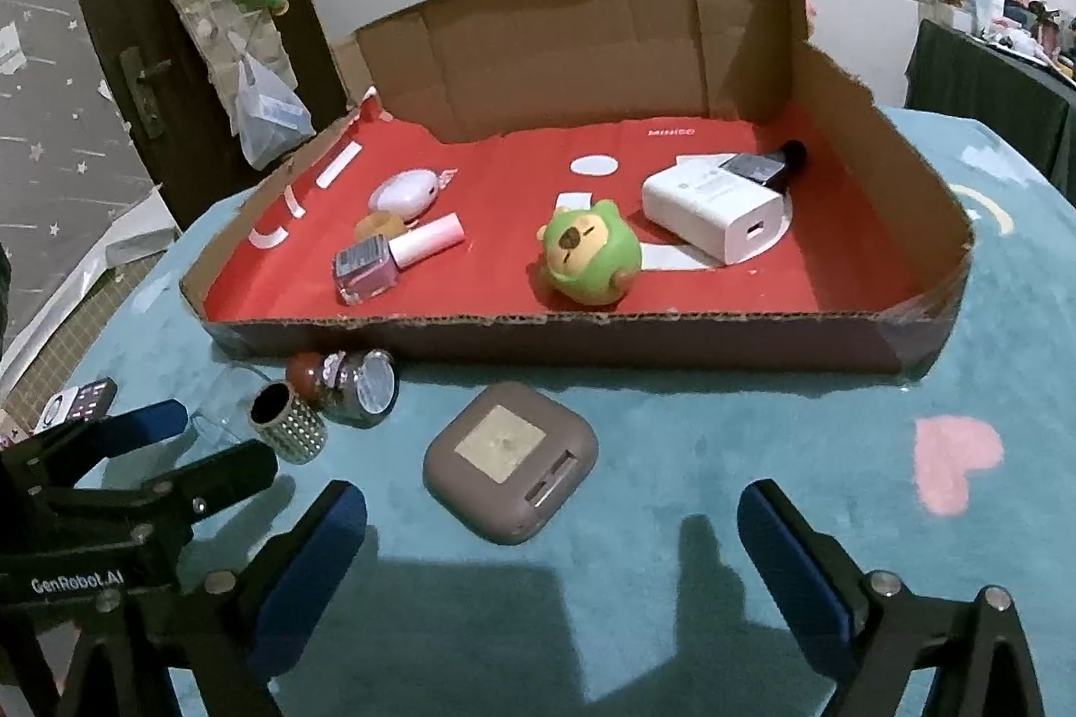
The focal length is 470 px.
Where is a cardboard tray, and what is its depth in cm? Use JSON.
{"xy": [655, 34], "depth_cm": 28.1}
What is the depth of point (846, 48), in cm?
88.7
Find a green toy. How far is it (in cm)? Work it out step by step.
Location: (592, 251)
Edge pixels: (544, 265), (640, 244)
Span in the image = √((640 − 544)² + (265 − 244)²) = 98 px
Real span ≈ 4.0 cm
Distance from the camera = focal length × real span / span in the image = 470 × 4.0 / 98 = 19.2 cm
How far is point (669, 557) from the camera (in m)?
0.127
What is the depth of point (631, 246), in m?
0.182
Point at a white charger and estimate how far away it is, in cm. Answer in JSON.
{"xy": [723, 213], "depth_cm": 19.1}
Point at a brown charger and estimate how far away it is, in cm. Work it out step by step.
Location: (515, 451)
Edge pixels: (458, 516), (559, 404)
Span in the image = √((559 − 458)² + (516 − 404)²) = 151 px
Real span ≈ 4.9 cm
Distance from the camera = focal length × real span / span in the image = 470 × 4.9 / 151 = 15.3 cm
